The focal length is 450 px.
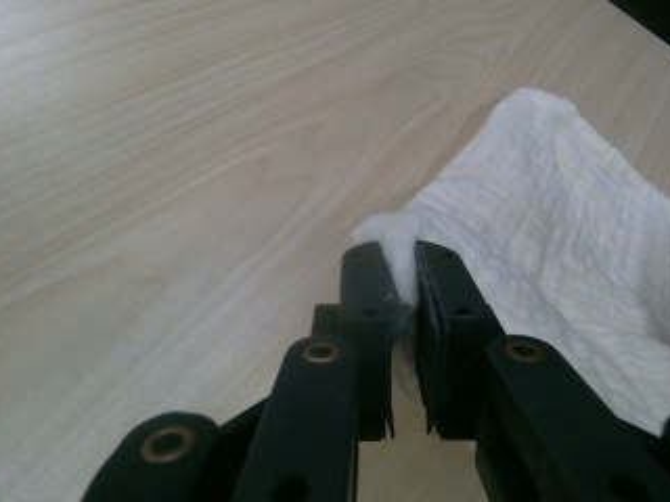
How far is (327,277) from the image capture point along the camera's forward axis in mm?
186

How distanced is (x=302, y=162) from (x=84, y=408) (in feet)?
0.431

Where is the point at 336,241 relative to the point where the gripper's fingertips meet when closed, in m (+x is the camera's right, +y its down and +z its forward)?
(-0.014, -0.011, 0.084)

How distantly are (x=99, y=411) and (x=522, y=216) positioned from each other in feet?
0.632

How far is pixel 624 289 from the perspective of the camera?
220 mm

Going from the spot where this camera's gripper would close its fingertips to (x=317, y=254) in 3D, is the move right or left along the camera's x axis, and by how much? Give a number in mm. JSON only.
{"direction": "left", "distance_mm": 22}

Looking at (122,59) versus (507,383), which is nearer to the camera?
(507,383)

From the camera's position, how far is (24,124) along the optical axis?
0.181 meters

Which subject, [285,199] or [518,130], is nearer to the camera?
[285,199]

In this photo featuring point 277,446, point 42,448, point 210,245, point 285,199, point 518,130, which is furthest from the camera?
point 518,130

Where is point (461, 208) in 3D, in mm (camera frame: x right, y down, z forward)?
(58, -20, 206)

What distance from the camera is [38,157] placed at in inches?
6.90

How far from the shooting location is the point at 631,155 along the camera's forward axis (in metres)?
0.304

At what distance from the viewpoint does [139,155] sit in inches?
7.43

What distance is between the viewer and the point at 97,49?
21.1cm

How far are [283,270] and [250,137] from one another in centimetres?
7.0

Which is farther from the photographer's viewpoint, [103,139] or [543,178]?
[543,178]

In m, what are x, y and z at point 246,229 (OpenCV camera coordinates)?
(-0.036, -0.009, 0.186)

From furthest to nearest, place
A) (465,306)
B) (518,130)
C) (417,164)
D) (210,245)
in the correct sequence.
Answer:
(518,130)
(417,164)
(210,245)
(465,306)

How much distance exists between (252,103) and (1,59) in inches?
4.08

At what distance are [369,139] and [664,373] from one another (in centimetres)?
17.3

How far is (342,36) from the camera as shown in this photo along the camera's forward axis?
27.4 cm

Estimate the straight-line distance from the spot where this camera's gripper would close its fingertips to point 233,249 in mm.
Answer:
87

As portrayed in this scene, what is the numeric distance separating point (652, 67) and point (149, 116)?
0.427 metres

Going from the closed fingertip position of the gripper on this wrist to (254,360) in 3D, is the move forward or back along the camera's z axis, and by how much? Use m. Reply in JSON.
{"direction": "forward", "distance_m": 0.048}

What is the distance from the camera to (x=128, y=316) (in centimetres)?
15.5

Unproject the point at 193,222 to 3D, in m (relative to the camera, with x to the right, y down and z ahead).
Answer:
(-0.056, -0.011, 0.181)
